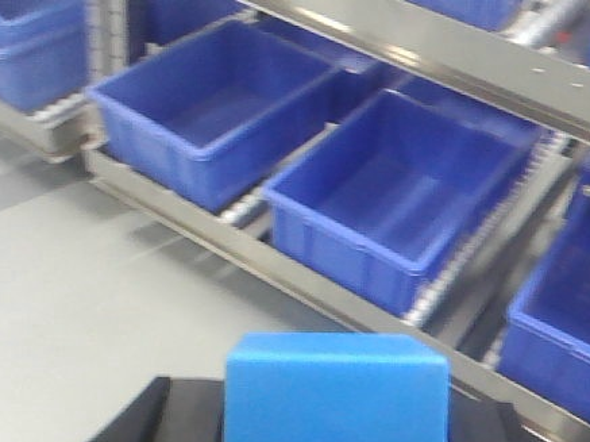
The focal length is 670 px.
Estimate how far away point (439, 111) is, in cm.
147.1
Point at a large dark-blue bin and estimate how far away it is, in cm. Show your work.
Location: (207, 114)
Edge pixels: (127, 162), (323, 62)
Span in pixels = sqrt((323 - 127)**2 + (162 - 62)**2) = 220 px
Real span ~ 51.9 cm
Depth = focal length * real span / span in pixels = 670 * 51.9 / 220 = 158.1 cm
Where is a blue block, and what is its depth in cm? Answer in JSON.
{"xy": [336, 422], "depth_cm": 10.6}
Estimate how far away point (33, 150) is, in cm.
161.7
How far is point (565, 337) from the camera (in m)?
1.08
